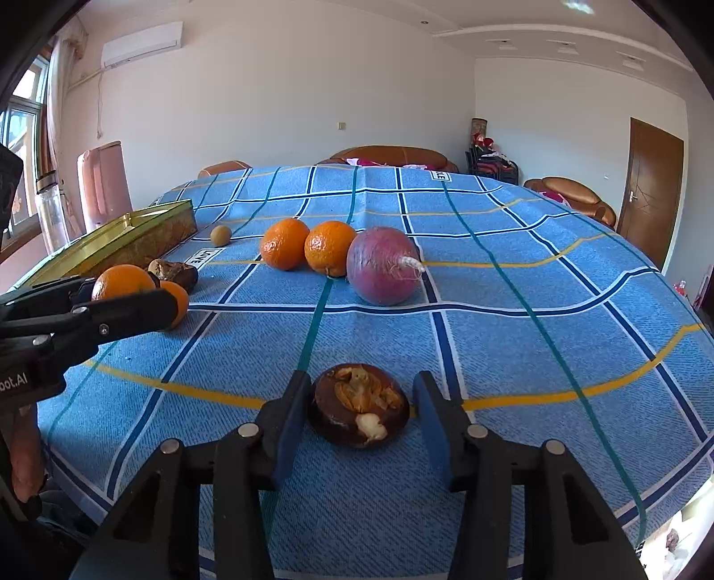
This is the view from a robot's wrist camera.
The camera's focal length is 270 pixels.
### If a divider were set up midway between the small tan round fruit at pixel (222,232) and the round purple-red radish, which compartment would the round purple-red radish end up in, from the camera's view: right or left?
right

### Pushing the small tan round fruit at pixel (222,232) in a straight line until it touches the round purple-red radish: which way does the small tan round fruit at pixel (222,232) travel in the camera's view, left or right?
right

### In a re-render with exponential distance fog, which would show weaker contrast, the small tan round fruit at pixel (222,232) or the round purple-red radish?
the small tan round fruit

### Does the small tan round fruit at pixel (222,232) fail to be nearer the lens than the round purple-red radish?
yes

